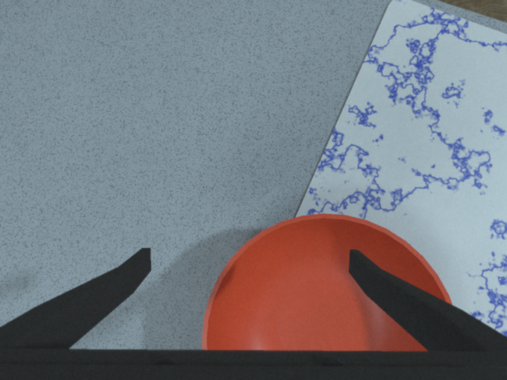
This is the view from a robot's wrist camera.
jaw tip to the bowl near 312,289 distance (metres): 0.104
tool tip to the spot at pixel 17,19 along axis (metres): 0.162
the spot at pixel 427,43 left-right relation to gripper: right
Camera frame vertical offset sign from the gripper's centerline for the spot at pixel 320,137: up
lateral move to align with the spot at pixel 17,19 (metres; positive means right): -0.205
Cam view up-or-down from the gripper axis for the spot at pixel 427,43: up
